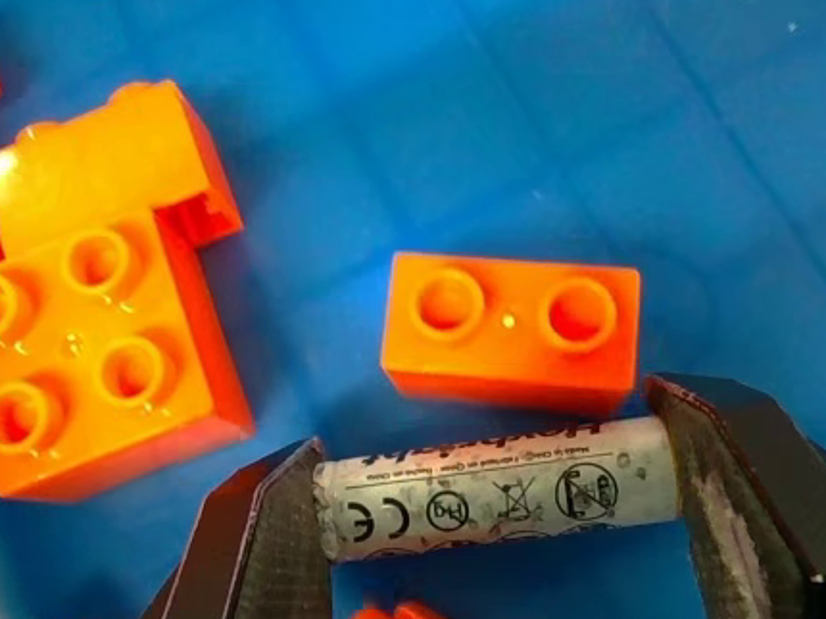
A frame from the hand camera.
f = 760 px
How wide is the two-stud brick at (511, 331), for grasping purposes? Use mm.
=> ~19mm
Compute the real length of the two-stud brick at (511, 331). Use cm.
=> ~3.2cm
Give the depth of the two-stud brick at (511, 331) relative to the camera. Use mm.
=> ~95mm
